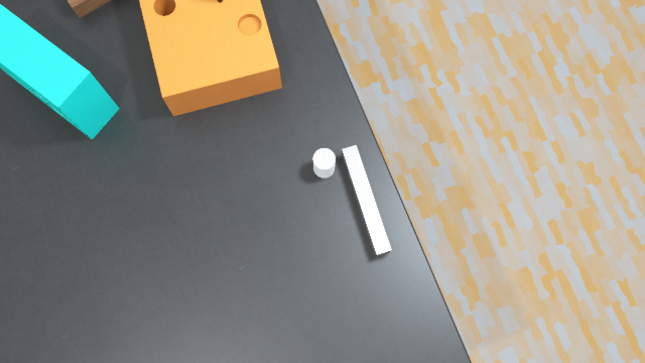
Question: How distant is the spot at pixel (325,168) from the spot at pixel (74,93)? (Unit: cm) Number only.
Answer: 26

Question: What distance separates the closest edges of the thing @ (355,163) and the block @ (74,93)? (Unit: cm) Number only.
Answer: 25

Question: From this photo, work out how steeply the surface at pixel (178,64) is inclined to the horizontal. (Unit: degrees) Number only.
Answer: 0

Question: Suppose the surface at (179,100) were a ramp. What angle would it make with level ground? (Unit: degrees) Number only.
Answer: 90

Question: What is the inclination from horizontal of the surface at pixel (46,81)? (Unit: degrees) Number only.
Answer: 0

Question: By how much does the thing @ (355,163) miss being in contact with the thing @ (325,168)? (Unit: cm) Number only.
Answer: 1

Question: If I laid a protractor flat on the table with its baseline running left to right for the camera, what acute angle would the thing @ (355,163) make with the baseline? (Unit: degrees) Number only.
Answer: 73

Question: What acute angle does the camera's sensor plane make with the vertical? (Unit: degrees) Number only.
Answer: 76

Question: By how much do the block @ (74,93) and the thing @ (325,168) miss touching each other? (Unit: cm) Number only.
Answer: 23

